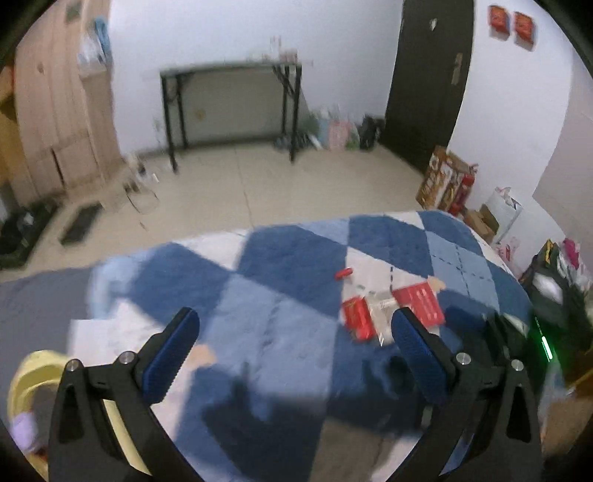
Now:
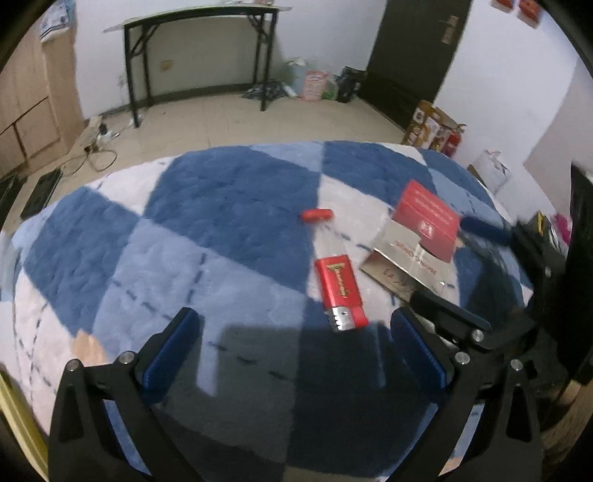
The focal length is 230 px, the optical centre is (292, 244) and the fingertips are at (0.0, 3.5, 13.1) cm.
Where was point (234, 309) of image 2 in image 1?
[299, 328]
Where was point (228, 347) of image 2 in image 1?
[295, 350]
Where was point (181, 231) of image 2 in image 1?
[263, 283]
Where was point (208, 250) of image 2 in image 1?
[281, 295]
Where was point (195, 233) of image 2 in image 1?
[272, 284]
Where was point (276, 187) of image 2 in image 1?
[319, 256]
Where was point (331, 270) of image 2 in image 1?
[352, 307]
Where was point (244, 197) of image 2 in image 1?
[300, 262]
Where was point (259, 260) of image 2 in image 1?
[312, 301]
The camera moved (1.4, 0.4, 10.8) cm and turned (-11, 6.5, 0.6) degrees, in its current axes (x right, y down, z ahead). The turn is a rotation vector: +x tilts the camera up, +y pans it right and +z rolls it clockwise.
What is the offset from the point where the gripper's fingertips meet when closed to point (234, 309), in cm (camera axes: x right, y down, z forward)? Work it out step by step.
Match in image 1: (299, 328)
Lens distortion: too large to triangulate
Depth by eye ≈ 12.4 cm
Right of the camera ≈ -3.3 cm
Down from the camera ≈ 3.7 cm
From the fingertips = (right, down, depth) - fingertips = (-3.3, 3.7, 12.4) - (0.0, 3.5, 13.1) = (-3.3, 0.2, -0.7) cm
Would closing now pinch that exact spot? maybe
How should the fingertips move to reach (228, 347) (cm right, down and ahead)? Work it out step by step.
Match in image 1: (295, 350)
Lens distortion: noticeable, but triangulation still works here
Without the rotation = (295, 350) rotated by (11, -6.5, -0.6) degrees = (270, 301)
Disparity in y = 301 - 347 = -46 px
Pixels from centre = 301 - 244 = 57 px
Depth = (focal length * move down - pixels from centre * move ahead) / disparity = (230 * 0.4 - 57 * 10.8) / (-46) = (92 - 615.6) / (-46) = -523.6 / (-46) = 11.4 cm
Right of the camera ≈ -3.5 cm
Down from the camera ≈ 5.7 cm
From the fingertips = (right, down, depth) - fingertips = (-3.5, 5.7, 11.4) - (0.0, 3.5, 13.1) = (-3.5, 2.2, -1.7) cm
Would closing now pinch that exact spot? maybe
